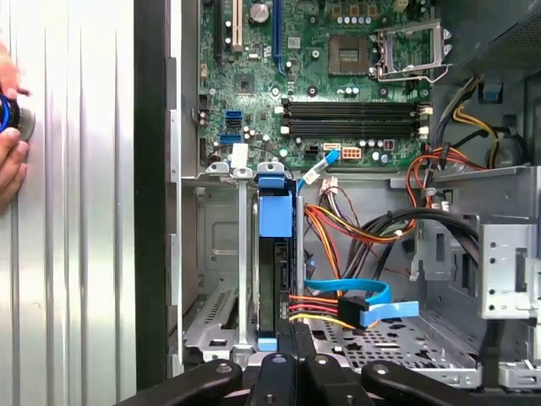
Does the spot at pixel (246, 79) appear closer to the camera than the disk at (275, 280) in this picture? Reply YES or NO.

NO

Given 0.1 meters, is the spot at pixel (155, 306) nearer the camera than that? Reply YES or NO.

NO

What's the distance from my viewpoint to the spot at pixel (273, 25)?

0.346 meters

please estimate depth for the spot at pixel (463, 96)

0.336 meters

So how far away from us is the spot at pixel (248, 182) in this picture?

0.222 meters

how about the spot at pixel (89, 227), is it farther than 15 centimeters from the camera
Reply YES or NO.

YES

